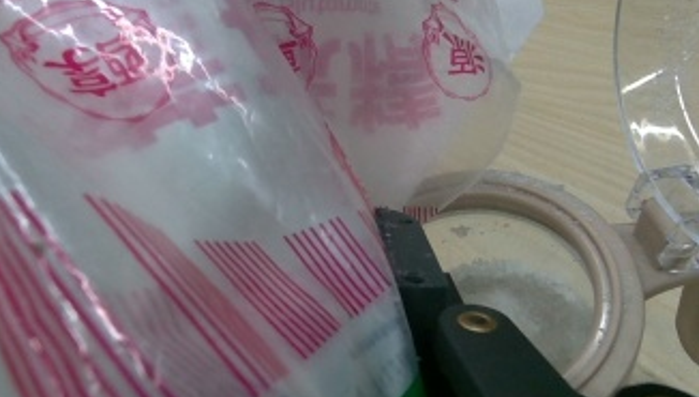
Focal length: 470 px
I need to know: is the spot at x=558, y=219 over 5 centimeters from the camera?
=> Yes
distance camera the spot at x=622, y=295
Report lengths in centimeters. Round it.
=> 11 centimeters
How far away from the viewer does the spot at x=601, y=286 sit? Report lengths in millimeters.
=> 111 millimeters
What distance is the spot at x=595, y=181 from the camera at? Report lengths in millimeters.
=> 240 millimeters
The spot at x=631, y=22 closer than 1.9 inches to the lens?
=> No
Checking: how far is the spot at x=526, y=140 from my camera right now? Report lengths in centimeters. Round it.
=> 27 centimeters
